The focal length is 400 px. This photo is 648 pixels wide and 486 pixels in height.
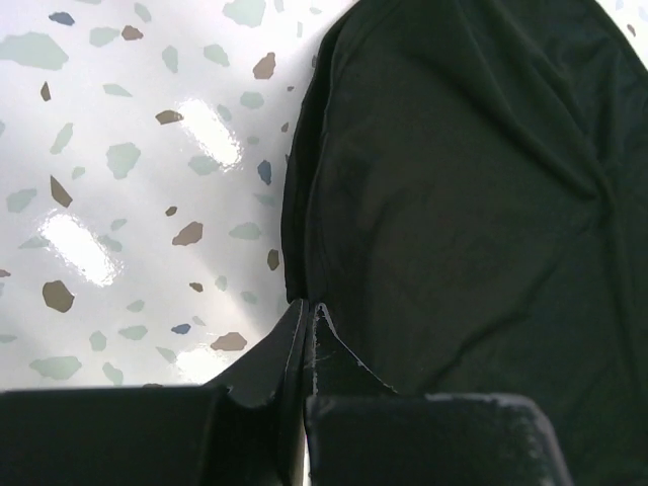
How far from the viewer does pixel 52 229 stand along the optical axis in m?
0.221

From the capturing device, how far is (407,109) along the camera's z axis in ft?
0.946

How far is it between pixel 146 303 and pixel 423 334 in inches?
7.73

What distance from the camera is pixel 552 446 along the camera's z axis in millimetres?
32

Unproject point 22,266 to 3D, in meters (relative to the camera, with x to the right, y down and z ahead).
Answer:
(-0.172, 0.011, 0.217)

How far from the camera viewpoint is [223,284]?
25.3cm

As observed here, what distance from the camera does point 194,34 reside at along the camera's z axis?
0.789ft

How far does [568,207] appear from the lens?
0.342 m

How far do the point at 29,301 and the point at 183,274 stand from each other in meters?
0.083

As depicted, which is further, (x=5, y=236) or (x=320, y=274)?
(x=320, y=274)

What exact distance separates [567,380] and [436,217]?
201 millimetres

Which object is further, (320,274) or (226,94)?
(320,274)

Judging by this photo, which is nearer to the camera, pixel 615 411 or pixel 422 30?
pixel 422 30

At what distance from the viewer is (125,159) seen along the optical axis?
0.231 metres

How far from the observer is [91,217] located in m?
0.227

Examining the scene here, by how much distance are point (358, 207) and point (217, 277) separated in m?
0.108

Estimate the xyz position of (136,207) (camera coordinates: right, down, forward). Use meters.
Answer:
(-0.116, -0.023, 0.234)
